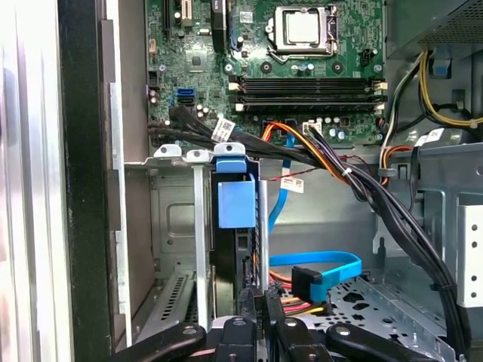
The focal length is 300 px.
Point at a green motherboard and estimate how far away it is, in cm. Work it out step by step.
Position in the image: (183, 58)
Opposite edges: (148, 73), (383, 73)
Size in the image = 383 - 148 = 235 px
Physical size ≈ 24.2 cm
Depth = focal length · physical size / size in the image = 300 · 24.2 / 235 = 30.9 cm
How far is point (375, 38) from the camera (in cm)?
31.2
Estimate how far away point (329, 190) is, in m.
0.334
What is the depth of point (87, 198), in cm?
14.7
